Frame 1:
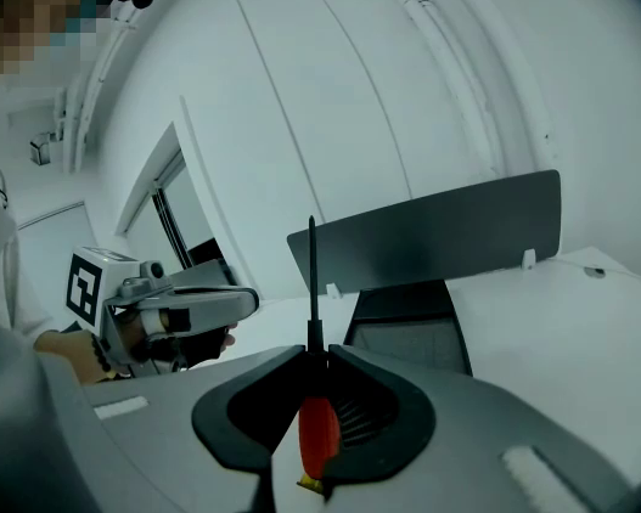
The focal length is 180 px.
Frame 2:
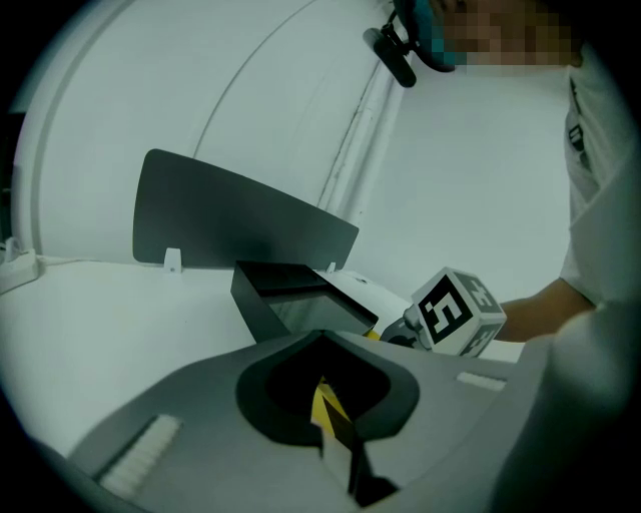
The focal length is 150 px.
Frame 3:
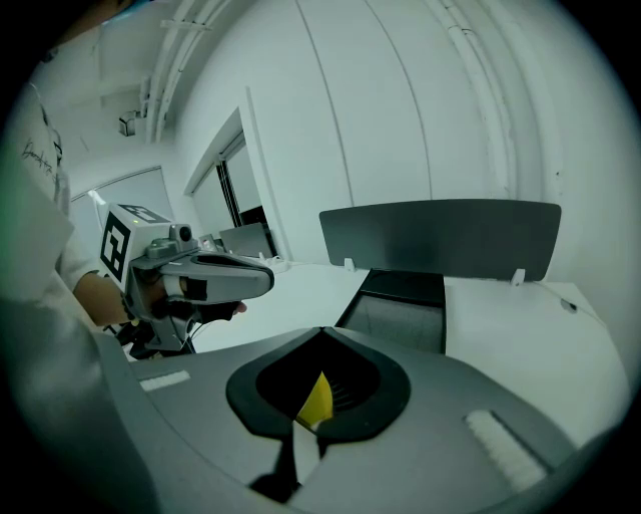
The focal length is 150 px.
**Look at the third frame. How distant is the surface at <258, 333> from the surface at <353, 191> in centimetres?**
61.5

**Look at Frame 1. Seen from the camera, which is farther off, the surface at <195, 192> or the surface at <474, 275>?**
surface at <195, 192>

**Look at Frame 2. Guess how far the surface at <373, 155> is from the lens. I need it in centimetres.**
72.7

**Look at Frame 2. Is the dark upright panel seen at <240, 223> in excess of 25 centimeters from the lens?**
Yes

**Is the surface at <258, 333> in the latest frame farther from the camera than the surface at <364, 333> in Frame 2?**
Yes

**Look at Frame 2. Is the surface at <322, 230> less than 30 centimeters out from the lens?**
No

